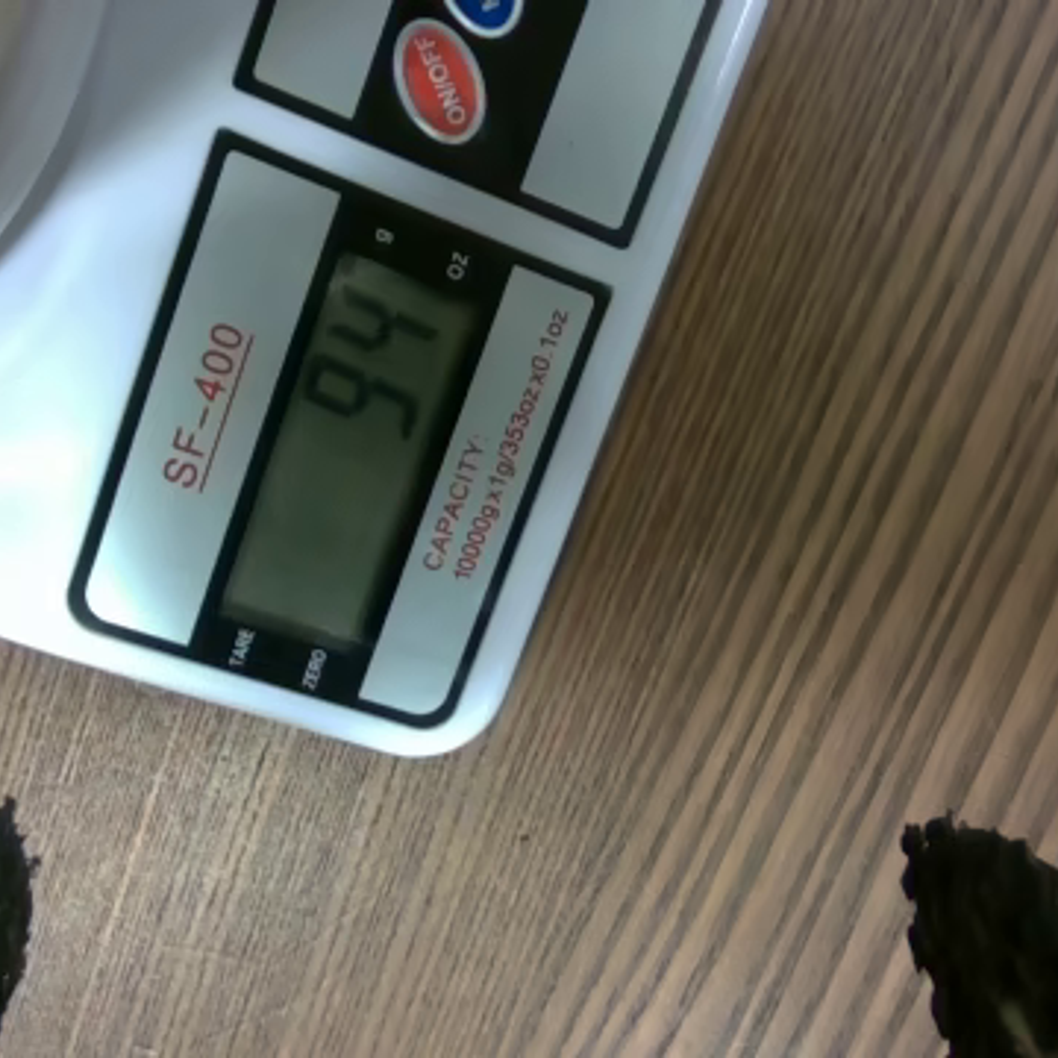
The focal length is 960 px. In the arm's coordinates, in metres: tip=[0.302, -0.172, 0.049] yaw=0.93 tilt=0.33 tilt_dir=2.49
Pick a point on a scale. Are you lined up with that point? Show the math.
Scale: pixel (333, 442)
Going straight down, the gripper lands at: (486, 724)
Offset right in the image ≈ -0.021 m
Offset up in the image ≈ 0.042 m
Image right, in the arm's axes = (cos(yaw), sin(yaw)) = (cos(0.93), sin(0.93)) = (0.598, 0.802)
Image up, in the arm's axes = (-sin(yaw), cos(yaw)) = (-0.802, 0.598)
Move = offset right * image right + offset up * image up = -0.021 * (0.598, 0.802) + 0.042 * (-0.802, 0.598) = (-0.046, 0.008) m
Target = tip + move = (0.302, -0.172) + (-0.046, 0.008) = (0.256, -0.164) m
Distance to move = sqrt((-0.046)^2 + 0.008^2) = 0.047 m
Lined up (within 0.02 m)? 0.047 >= 0.02, so no
